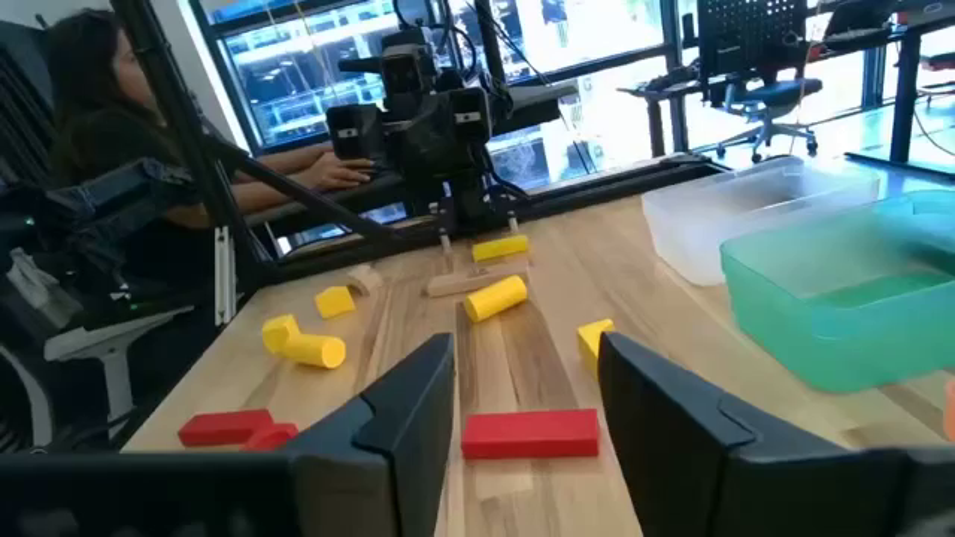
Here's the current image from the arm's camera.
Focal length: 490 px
Input: If the camera faces along -z, as in OpenGL, which would have the smaller z coordinate, the red bar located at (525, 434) or the yellow cylinder located at (499, 297)?
Output: The yellow cylinder.
Input: Suppose the image is rotated 180 degrees. Which of the red bar or the yellow cylinder located at (499, 297) would end up nearer the bottom edge?
Output: The yellow cylinder.
Input: If this image loads line by line from the bottom up, which of the yellow cylinder located at (499, 297) or the red bar appears on screen first?
Output: The red bar.
